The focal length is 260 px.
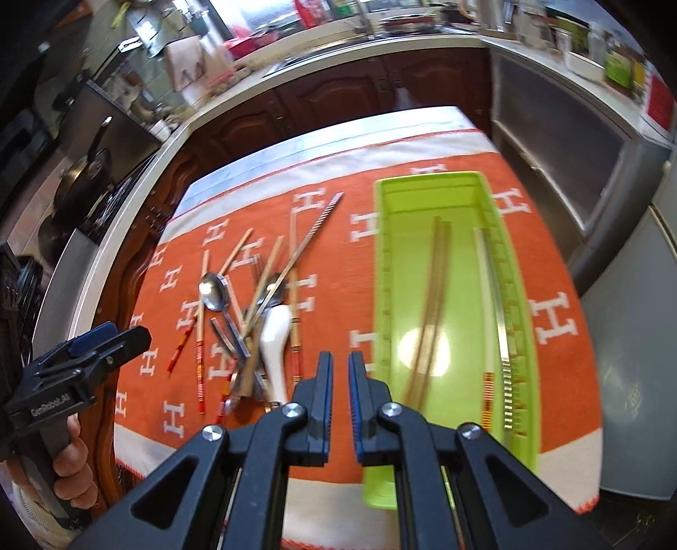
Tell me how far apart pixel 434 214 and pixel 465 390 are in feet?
0.62

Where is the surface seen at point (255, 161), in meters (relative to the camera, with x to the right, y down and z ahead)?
(-0.178, -0.246, 0.502)

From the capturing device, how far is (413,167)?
1.093 feet

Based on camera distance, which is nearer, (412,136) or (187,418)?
(187,418)

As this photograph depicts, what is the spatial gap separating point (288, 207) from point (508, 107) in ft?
2.60

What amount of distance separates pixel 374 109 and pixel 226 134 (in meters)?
0.54

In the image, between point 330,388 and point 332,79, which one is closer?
point 330,388

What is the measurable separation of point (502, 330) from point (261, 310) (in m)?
0.24

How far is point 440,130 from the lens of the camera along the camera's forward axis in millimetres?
373

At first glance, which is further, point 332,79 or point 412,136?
point 332,79

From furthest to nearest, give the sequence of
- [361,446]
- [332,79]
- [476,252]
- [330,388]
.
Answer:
[332,79] > [476,252] > [330,388] > [361,446]

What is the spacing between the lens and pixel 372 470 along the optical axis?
0.14 m

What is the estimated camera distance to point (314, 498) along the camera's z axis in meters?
0.16

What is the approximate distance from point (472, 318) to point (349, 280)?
0.422ft

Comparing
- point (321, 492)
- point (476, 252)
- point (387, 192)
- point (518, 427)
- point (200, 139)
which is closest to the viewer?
point (518, 427)

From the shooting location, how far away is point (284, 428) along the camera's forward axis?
68 mm

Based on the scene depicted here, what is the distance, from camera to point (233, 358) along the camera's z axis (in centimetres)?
26.0

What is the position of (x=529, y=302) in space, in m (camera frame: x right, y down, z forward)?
(0.179, 0.023, 0.194)

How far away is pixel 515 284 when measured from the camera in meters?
0.17

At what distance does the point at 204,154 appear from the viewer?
0.83 m

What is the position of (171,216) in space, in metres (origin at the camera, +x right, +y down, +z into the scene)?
(-0.504, -0.186, 0.656)

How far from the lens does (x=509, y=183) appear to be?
27.0 centimetres

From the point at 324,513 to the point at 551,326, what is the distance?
0.26 meters
